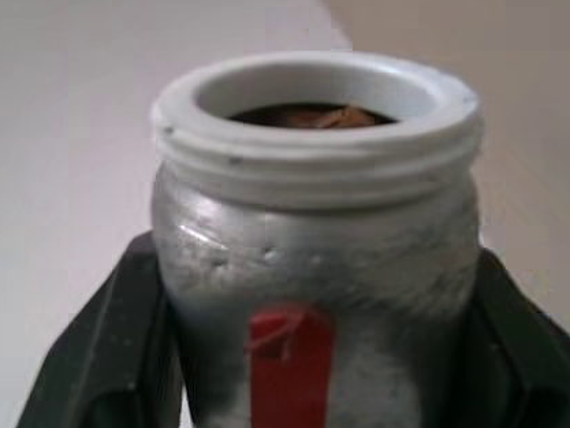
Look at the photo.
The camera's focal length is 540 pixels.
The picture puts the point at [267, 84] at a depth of 7.3 cm.
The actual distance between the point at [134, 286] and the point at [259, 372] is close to 2.0 cm.
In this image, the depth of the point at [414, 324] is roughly 6.4 cm.
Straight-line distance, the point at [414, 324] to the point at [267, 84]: 3.6 cm.
